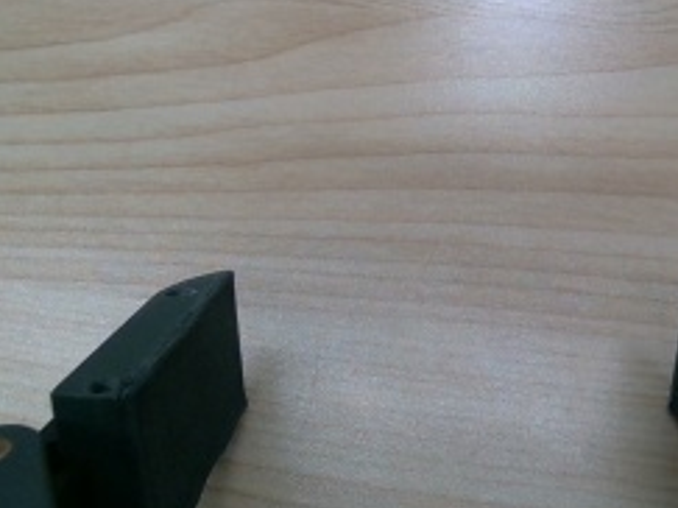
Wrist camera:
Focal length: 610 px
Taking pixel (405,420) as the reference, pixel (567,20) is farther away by 0.046 m.
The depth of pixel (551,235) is 0.116 m.
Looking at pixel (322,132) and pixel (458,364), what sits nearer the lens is pixel (458,364).
